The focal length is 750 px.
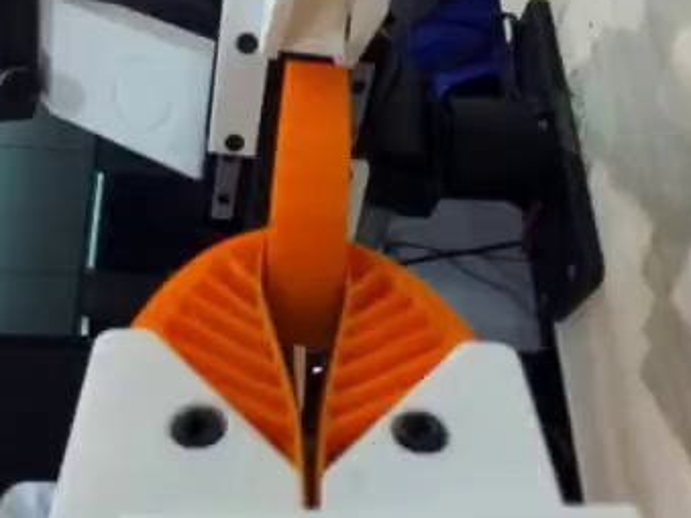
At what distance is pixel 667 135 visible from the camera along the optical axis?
13.41 inches

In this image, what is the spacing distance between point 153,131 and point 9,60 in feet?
0.25

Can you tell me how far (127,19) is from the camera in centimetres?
31.4

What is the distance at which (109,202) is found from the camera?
151.63 inches

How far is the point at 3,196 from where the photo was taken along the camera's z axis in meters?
3.67

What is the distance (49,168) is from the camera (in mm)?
3767

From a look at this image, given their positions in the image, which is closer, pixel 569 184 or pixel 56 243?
pixel 569 184

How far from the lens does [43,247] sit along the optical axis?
363.8cm

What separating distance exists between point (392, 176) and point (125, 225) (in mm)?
3627

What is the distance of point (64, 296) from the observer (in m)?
3.58

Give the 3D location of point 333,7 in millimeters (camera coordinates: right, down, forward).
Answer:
(-4, -79, 232)

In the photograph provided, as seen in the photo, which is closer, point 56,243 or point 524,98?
point 524,98

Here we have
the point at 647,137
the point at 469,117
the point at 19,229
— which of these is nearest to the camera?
the point at 647,137

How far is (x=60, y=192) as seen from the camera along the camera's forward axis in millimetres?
3738

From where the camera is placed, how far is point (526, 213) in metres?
0.47

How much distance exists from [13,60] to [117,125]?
57 millimetres

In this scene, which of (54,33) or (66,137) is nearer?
(54,33)

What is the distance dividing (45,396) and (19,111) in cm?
173.0

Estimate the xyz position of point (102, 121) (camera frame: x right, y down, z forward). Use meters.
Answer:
(-0.110, -0.062, 0.329)

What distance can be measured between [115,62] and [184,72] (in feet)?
0.12

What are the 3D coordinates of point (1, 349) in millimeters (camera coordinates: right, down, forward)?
(-906, 240, 1905)

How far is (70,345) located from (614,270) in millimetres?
1792

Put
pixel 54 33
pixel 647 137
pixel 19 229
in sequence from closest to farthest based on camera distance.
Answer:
pixel 54 33 < pixel 647 137 < pixel 19 229
